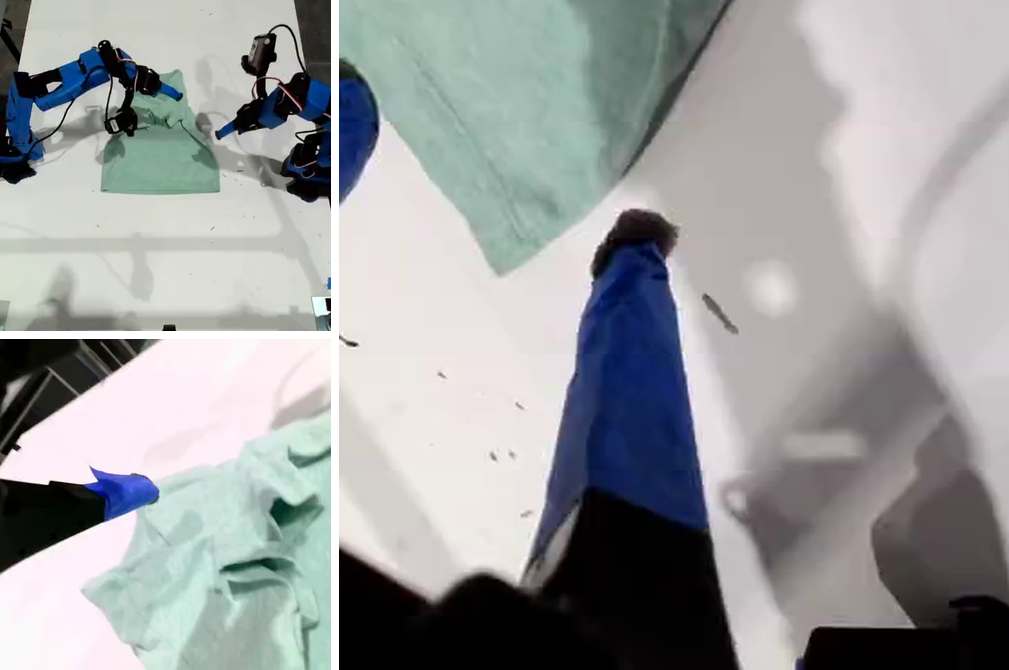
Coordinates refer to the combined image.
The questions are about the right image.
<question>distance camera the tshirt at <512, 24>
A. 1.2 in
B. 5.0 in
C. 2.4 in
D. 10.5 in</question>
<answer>D</answer>
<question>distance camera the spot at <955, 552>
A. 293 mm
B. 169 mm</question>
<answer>A</answer>
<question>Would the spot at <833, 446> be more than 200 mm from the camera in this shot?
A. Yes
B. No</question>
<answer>A</answer>
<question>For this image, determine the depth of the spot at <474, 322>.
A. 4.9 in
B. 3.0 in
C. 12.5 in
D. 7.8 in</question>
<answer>C</answer>
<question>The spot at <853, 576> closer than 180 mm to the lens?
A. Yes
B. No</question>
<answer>B</answer>
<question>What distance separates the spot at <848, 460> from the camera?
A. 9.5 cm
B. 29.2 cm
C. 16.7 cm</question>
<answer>B</answer>
